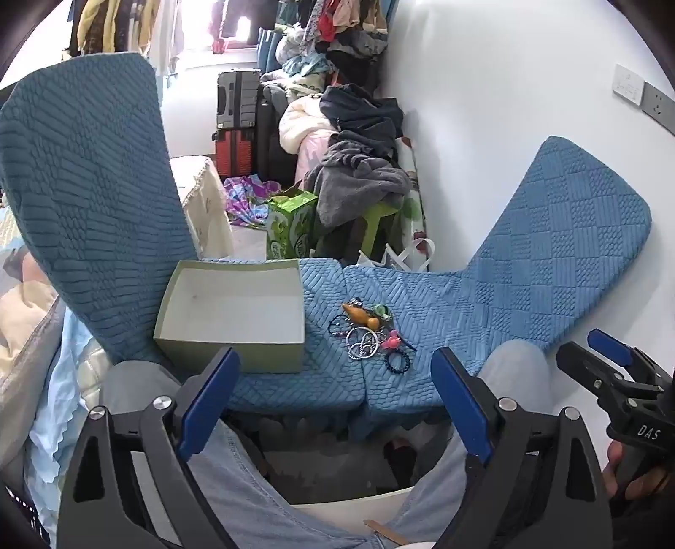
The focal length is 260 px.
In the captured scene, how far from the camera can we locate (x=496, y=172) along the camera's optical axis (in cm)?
62.5

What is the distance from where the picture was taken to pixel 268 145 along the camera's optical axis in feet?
4.583

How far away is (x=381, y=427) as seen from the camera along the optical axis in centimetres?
47.1

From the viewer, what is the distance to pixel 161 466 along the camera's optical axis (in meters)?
0.042

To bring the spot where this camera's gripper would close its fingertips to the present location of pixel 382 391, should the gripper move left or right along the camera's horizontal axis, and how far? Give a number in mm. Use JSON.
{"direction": "right", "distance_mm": 87}

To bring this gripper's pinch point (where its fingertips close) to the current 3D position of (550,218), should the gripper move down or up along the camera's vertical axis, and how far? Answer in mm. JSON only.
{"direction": "up", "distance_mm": 168}

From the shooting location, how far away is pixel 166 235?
409 mm

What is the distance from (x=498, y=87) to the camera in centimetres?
51.5

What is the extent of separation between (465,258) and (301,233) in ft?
2.128

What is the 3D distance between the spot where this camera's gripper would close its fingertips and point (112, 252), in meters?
0.328

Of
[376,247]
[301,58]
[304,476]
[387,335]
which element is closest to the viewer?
[387,335]

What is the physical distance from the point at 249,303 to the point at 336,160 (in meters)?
0.621

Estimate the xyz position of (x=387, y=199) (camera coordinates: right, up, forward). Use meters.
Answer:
(0.184, 0.270, 0.852)

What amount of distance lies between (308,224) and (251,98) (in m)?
0.952

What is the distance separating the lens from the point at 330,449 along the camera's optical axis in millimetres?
716

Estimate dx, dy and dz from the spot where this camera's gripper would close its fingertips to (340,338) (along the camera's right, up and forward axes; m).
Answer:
(0.014, -0.082, 0.369)

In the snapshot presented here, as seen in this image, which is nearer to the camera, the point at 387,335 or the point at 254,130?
the point at 387,335

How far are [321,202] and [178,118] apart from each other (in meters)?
1.808

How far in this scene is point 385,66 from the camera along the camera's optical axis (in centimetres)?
118.4

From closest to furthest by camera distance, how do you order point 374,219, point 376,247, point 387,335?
point 387,335 < point 374,219 < point 376,247

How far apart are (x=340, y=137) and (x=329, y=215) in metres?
0.355

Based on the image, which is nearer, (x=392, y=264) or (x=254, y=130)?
(x=392, y=264)

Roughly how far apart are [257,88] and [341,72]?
509 mm

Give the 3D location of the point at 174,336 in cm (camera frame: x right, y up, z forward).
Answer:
(-28.7, -10.5, 39.4)

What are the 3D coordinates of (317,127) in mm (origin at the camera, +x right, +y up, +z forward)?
(-76, 697, 1053)

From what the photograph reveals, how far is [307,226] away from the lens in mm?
1082

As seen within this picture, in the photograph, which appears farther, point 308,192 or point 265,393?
point 308,192
